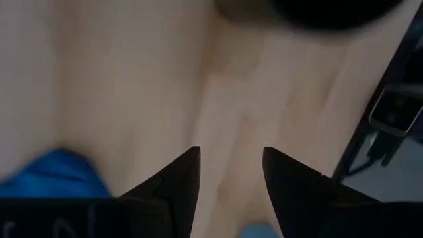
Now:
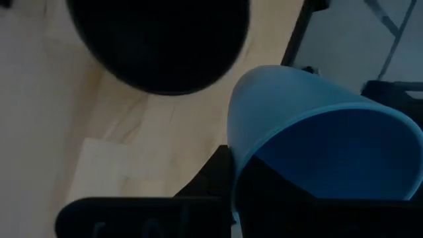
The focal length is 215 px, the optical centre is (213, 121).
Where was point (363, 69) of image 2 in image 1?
out of view
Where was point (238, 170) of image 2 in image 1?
on the gripper
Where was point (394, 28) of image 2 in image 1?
out of view
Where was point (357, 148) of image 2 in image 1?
out of view
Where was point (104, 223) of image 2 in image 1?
on the gripper
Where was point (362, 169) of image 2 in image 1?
out of view
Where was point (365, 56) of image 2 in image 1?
out of view
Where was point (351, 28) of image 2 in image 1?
out of view
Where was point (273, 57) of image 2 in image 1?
out of view
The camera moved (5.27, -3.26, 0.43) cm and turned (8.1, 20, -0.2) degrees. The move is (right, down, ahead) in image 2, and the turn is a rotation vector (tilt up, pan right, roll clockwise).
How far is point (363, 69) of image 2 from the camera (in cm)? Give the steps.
In image 1: out of view, so can't triangulate
Depth ≈ 145.8 cm
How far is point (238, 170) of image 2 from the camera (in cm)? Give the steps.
In image 1: it moves with the camera, so can't triangulate
Depth ≈ 8.2 cm
